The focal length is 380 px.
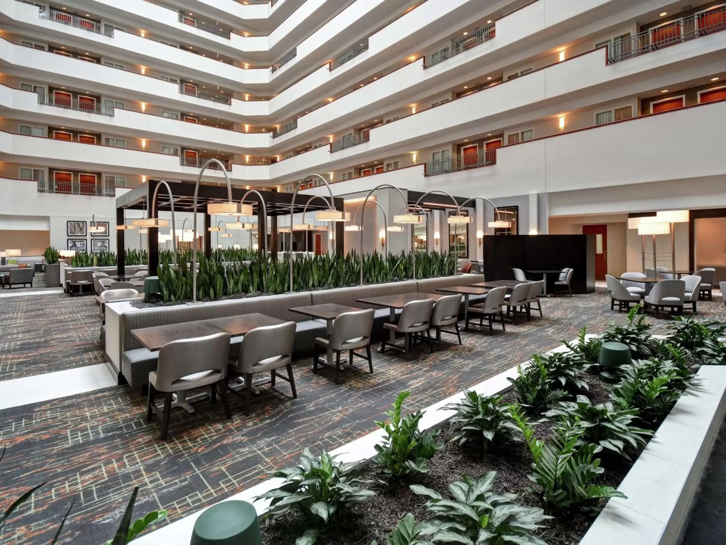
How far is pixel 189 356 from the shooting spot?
125 inches

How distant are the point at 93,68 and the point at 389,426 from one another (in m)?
24.0

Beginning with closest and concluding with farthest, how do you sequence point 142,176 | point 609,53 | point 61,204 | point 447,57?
point 609,53, point 447,57, point 61,204, point 142,176

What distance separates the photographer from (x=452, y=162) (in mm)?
15671

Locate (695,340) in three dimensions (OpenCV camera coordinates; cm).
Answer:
(399, 82, 451)

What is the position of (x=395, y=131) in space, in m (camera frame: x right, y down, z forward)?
(1.49, -6.33, 17.31)

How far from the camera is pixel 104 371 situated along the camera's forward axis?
4.89 metres

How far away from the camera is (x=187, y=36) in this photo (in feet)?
73.4

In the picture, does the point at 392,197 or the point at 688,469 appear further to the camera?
the point at 392,197

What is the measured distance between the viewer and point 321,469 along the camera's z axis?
1.91 metres

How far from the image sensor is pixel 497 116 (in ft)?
46.0

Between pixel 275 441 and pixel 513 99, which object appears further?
pixel 513 99

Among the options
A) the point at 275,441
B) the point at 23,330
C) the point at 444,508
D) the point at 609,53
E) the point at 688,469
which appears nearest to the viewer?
the point at 444,508

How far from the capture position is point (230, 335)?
3553mm

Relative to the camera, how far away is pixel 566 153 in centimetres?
1197

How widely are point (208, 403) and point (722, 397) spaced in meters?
4.61

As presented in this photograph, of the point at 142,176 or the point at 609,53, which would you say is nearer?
the point at 609,53

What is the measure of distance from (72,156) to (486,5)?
63.7 ft

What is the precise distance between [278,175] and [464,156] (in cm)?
1282

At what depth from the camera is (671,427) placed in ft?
8.41

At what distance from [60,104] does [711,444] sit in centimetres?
2536

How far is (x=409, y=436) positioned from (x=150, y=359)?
303cm

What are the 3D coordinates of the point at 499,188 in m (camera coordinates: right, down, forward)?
(4.96, -3.02, 13.82)
